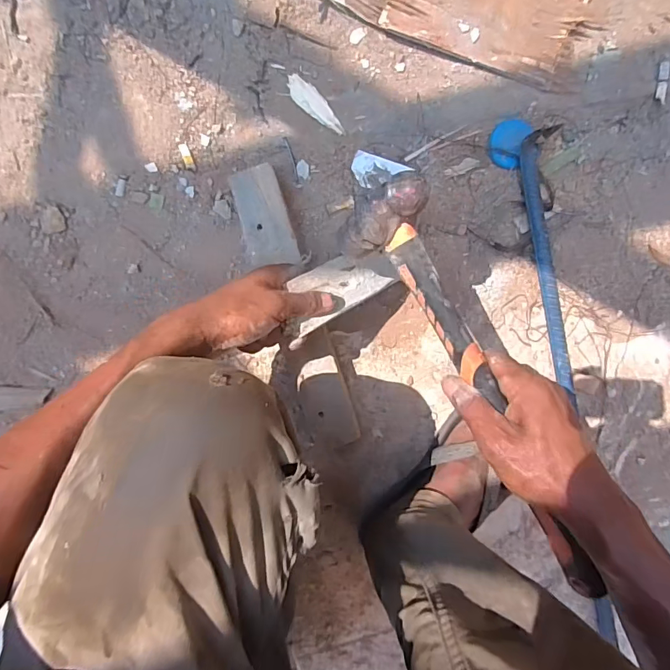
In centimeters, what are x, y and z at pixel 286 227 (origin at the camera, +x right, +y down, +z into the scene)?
(-5.3, -12.0, 46.8)

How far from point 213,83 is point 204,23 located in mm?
62

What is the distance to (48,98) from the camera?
47.7 centimetres

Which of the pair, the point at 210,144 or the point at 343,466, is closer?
the point at 210,144

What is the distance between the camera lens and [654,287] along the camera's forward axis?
0.507m

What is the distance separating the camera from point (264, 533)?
0.266 metres

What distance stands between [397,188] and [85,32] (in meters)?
0.422

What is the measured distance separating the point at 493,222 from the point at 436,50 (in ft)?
0.658

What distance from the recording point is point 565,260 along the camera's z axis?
50.2 cm

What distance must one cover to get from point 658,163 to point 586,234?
4.50 inches

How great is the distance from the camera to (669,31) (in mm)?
425

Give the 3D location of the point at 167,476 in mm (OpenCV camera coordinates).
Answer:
(-86, 72, 238)

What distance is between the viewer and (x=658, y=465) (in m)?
0.546

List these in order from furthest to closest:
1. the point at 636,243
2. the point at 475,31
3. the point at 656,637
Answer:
the point at 636,243 > the point at 475,31 > the point at 656,637

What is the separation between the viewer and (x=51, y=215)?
0.503 m

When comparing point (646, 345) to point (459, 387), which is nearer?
point (459, 387)

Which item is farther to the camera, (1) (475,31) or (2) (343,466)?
(2) (343,466)

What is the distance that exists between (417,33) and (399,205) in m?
0.263

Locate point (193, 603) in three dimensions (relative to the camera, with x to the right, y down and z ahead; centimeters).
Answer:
(-6.9, 13.2, 23.3)

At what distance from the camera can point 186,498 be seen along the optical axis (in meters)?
0.235

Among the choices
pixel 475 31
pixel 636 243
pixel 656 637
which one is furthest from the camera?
pixel 636 243

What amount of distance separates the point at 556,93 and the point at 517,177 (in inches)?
3.77

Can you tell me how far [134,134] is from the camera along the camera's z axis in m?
0.480
